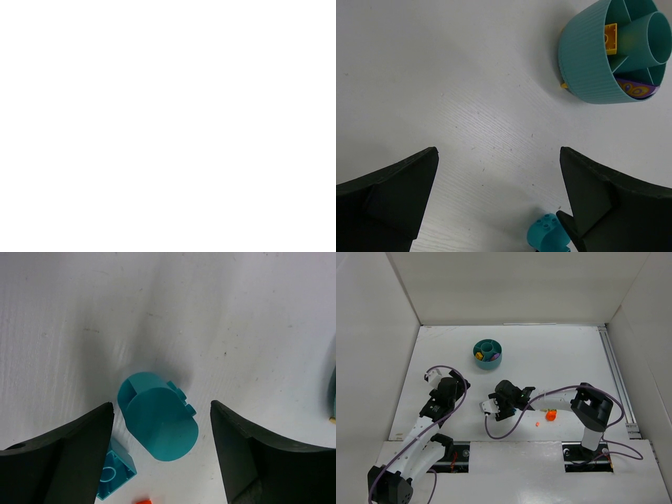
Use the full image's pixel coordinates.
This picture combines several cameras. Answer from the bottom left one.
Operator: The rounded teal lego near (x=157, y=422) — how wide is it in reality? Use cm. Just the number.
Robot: 4
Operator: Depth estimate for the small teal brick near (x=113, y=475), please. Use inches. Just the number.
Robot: 6
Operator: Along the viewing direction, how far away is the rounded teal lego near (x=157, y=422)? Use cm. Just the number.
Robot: 13
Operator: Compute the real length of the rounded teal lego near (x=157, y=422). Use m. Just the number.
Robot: 0.07
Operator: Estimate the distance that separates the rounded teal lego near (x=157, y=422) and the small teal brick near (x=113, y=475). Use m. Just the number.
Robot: 0.05
